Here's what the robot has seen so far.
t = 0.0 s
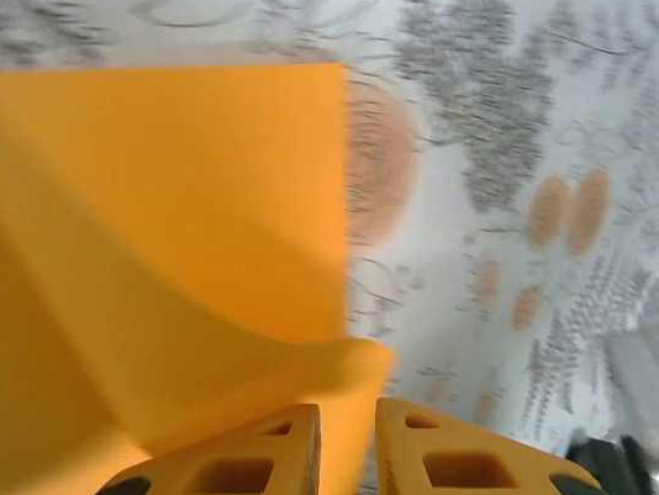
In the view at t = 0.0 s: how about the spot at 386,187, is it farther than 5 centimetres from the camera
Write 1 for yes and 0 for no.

1

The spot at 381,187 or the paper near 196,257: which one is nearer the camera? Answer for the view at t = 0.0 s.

paper near 196,257

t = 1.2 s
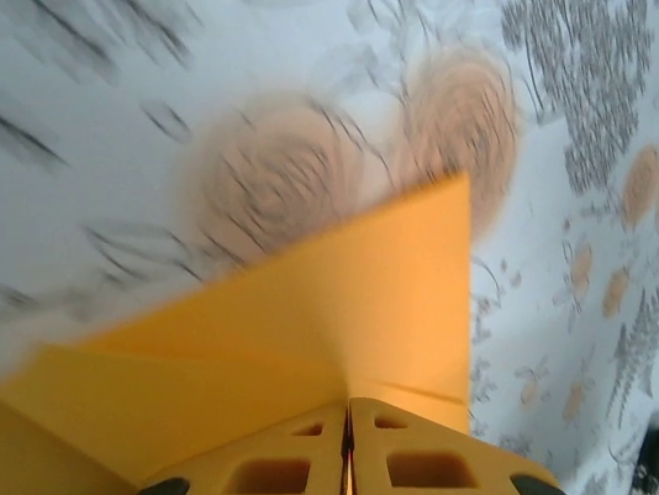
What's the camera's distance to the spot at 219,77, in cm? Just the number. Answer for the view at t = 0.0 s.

8.6

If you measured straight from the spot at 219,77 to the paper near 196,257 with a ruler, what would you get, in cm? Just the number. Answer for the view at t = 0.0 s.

3.3

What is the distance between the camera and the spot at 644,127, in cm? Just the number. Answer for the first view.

23.3

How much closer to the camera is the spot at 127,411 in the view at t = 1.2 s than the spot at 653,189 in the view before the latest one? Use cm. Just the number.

20.1

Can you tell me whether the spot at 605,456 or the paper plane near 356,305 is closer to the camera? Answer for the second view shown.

paper plane near 356,305

